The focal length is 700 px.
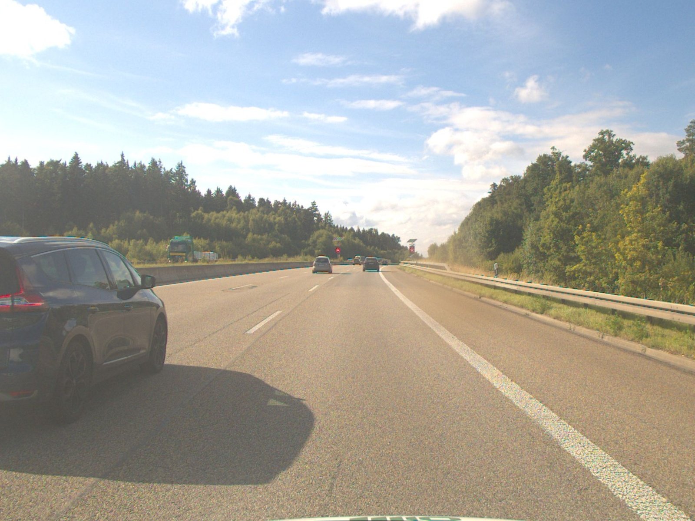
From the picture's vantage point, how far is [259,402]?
728cm

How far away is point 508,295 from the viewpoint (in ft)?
81.9

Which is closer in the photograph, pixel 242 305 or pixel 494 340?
pixel 494 340

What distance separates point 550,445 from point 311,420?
2.15 m

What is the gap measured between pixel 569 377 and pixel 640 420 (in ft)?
7.97

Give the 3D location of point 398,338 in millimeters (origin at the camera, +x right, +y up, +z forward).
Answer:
(975, -1412, 13234)

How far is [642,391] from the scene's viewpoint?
8.08 metres

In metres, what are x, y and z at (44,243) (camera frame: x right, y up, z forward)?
(-2.71, 0.14, 6.37)

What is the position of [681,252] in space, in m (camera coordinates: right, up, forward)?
(21.17, 0.51, 43.84)

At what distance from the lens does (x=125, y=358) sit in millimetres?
7705

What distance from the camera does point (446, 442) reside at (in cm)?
571

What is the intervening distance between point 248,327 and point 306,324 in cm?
134

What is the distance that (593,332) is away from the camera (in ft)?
49.3

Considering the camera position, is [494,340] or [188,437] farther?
[494,340]

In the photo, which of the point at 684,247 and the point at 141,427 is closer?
the point at 141,427

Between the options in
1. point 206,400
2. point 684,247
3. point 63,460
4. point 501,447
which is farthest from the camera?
point 684,247

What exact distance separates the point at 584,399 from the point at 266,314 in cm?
1171

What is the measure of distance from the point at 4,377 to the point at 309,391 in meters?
3.49

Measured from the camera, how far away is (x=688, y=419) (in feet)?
21.9

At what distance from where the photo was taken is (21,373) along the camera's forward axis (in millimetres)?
5337

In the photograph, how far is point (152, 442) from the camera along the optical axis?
5724 mm

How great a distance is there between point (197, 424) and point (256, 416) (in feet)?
1.87

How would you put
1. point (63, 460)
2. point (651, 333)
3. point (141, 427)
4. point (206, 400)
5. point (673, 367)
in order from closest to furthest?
point (63, 460), point (141, 427), point (206, 400), point (673, 367), point (651, 333)
